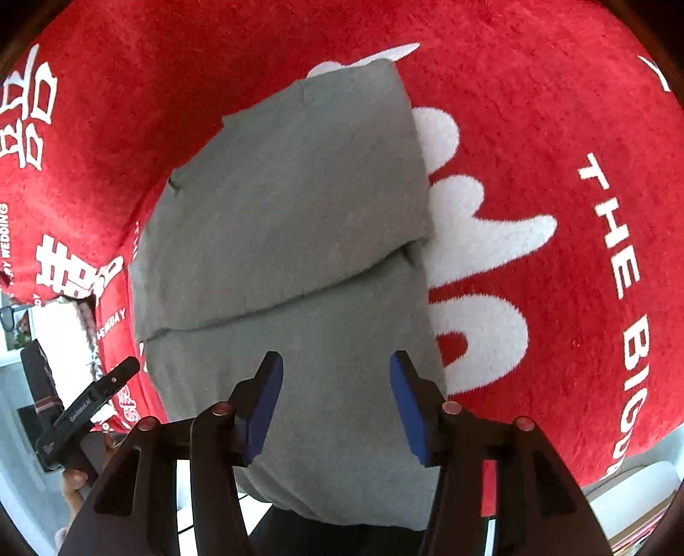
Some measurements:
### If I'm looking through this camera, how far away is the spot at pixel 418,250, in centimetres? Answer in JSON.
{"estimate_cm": 14.8}

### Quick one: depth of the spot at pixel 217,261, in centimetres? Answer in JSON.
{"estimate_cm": 22.1}

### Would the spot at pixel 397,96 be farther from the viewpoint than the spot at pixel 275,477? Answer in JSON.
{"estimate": false}

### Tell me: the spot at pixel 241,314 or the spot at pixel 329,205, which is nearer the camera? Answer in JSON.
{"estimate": "spot at pixel 329,205"}

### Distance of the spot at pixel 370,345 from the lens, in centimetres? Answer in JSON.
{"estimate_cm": 16.0}

